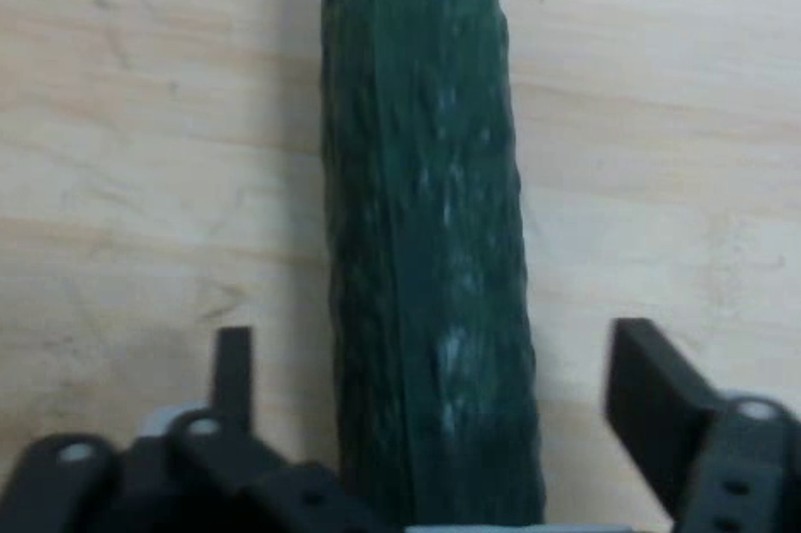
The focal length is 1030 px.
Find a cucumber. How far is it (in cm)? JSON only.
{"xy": [436, 361], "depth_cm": 18.3}
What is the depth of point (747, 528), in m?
0.109
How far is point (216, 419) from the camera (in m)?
0.146
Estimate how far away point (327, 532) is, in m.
0.110
